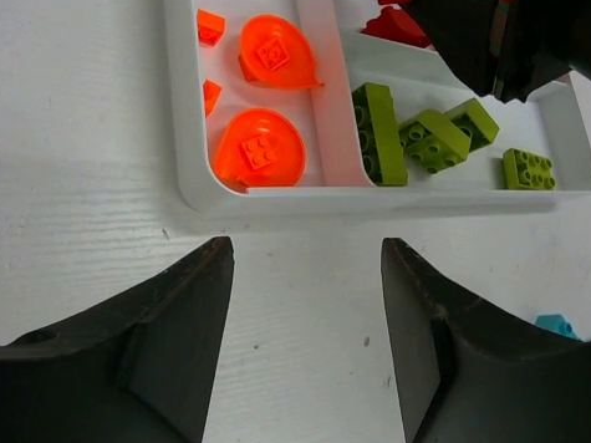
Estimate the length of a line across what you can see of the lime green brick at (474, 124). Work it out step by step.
Real size ≈ 3.5 cm
Opposite edges: (461, 105), (489, 145)
Apparent size = √((489 - 461)² + (145 - 105)²) = 49 px
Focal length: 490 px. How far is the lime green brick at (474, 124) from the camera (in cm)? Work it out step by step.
Depth = focal length · real size / apparent size = 490 · 3.5 / 49 = 35.0 cm
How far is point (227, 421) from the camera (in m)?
0.23
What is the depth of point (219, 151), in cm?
24.2
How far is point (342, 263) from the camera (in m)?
0.29
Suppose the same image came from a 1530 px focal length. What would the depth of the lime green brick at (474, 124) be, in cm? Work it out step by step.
Depth = focal length · real size / apparent size = 1530 · 3.5 / 49 = 109.3 cm
